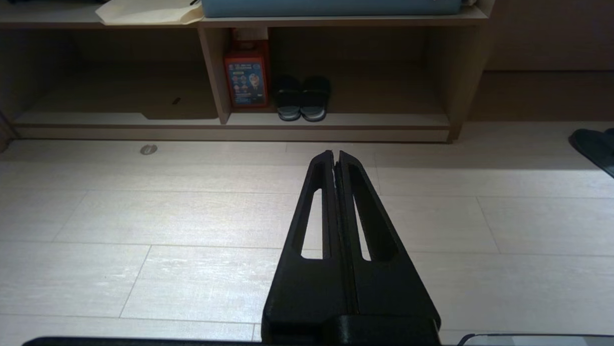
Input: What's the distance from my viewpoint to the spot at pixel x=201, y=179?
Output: 1055 mm
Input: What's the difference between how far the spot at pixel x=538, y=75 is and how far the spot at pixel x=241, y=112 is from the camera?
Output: 278 mm
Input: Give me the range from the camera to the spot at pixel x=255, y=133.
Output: 1165 mm
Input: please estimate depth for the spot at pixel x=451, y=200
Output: 974 mm
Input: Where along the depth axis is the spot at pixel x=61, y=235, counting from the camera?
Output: 907 mm
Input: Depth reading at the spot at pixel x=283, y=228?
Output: 918 mm
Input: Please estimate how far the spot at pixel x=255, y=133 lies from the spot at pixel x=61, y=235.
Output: 654 mm
